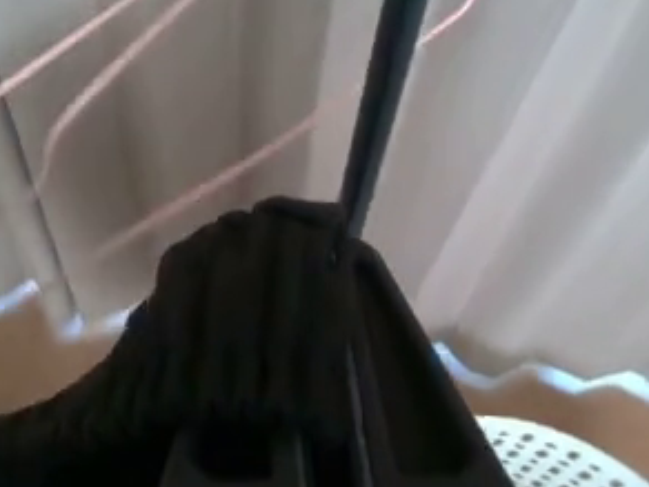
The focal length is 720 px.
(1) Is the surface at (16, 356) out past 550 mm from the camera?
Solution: Yep.
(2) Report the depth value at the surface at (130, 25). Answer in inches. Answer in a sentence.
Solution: Seen from the camera, the surface at (130, 25) lies at a depth of 33.6 in.
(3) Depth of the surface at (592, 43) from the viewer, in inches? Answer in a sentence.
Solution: The estimated depth of the surface at (592, 43) from the camera is 32.4 in.
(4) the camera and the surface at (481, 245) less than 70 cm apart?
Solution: Nope.
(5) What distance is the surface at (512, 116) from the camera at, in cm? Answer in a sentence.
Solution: Looking through the camera, the surface at (512, 116) is about 91.7 cm away.
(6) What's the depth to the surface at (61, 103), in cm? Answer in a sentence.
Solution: Measured from the camera, the surface at (61, 103) is 95.1 cm away.
